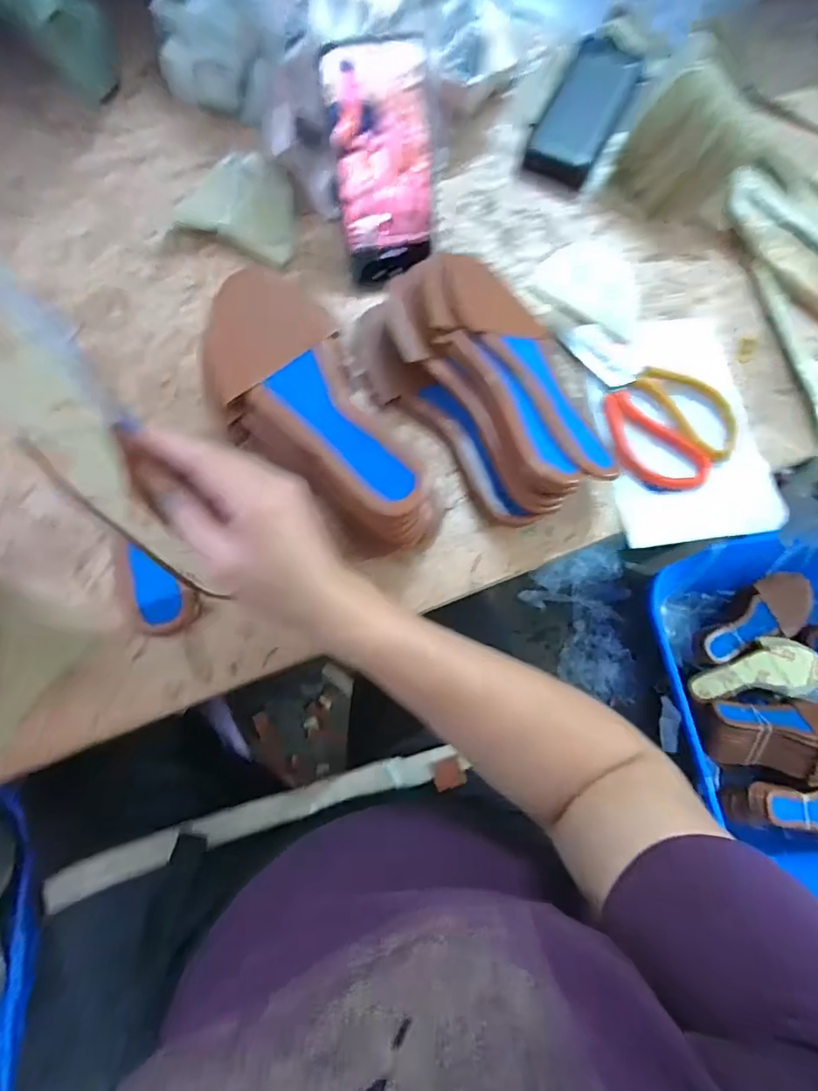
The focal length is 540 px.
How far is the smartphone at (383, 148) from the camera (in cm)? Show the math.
Edges: (370, 40), (391, 279)
Real size across the view ≈ 19.5 cm
Apparent size = √((391 - 370)² + (279 - 40)²) = 240 px
Distance from the camera = focal length · real size / apparent size = 540 · 19.5 / 240 = 43.9 cm
